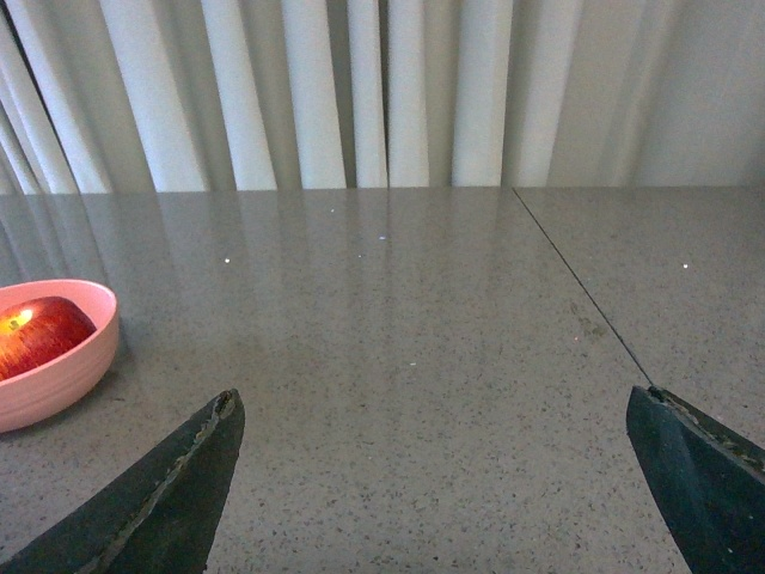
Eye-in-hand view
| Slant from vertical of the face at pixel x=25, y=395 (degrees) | 16 degrees |
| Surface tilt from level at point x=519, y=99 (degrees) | 90 degrees |
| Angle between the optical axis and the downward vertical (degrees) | 60 degrees |
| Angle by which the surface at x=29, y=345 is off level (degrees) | 32 degrees |
